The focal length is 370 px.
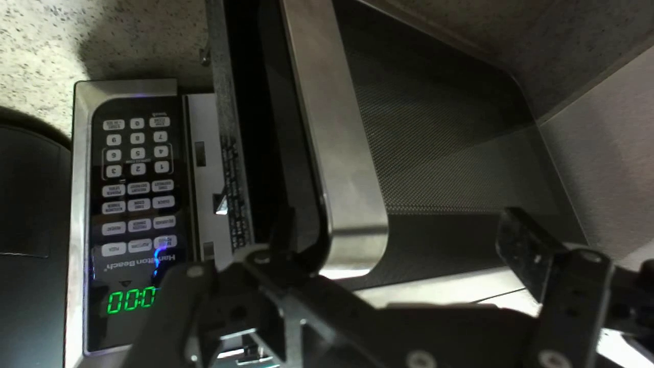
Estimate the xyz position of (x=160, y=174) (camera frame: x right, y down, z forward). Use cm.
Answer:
(-14.6, -0.9, 32.4)

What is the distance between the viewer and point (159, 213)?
0.311 m

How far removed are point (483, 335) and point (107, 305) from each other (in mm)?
284

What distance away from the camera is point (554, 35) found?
0.418 metres

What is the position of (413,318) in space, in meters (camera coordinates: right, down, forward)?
(0.020, 0.032, 0.089)

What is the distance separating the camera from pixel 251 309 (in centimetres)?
11.4

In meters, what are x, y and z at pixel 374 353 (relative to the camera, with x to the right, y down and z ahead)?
(0.009, 0.032, 0.071)

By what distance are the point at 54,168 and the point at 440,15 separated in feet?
1.522

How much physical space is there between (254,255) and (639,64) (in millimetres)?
408

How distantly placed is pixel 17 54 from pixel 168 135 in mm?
155

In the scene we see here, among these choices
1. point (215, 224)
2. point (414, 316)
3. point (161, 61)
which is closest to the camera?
point (414, 316)

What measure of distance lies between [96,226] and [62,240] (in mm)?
168

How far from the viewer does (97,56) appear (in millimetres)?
359

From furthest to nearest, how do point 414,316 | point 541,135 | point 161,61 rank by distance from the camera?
point 541,135
point 161,61
point 414,316

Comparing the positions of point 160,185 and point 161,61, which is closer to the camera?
point 160,185

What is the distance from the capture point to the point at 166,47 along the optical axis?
0.364 metres

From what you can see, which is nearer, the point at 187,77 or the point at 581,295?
the point at 581,295

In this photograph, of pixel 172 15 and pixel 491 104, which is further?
pixel 491 104

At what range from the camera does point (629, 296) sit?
4.39 inches

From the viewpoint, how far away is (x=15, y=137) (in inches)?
15.70

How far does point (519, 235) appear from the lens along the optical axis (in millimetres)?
143

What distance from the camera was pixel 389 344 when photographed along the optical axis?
72 millimetres

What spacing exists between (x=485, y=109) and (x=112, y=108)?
363 mm
